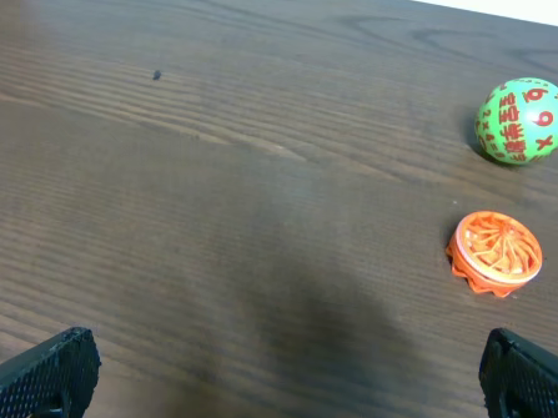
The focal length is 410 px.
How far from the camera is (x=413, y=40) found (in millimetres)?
458

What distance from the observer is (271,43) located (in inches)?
16.84

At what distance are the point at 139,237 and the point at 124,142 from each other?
9.3cm

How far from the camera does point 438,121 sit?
1.188ft

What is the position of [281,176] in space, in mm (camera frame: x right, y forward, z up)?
(2, 302, 24)

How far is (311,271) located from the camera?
251 millimetres

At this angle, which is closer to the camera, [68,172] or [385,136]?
[68,172]

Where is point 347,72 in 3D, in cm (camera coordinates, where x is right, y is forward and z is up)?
(6.8, 40.1, 13.5)

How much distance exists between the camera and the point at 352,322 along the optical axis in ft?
0.758

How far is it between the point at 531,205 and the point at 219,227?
0.767 feet

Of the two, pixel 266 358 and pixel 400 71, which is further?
pixel 400 71

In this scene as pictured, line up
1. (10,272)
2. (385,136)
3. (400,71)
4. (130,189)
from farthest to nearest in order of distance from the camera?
(400,71) → (385,136) → (130,189) → (10,272)

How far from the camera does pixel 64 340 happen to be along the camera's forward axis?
0.279 feet

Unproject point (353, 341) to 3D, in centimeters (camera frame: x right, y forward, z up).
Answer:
(4.1, 22.4, -7.3)

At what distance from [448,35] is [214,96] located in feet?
0.989

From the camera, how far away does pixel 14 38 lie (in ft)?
1.301

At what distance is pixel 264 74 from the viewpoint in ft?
1.272

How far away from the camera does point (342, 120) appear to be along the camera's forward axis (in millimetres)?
351

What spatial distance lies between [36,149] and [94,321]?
0.508 ft

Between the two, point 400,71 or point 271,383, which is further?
point 400,71

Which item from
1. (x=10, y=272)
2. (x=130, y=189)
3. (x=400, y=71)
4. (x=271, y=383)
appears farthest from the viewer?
(x=400, y=71)

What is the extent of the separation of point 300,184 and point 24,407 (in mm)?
241

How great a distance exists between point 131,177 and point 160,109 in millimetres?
81
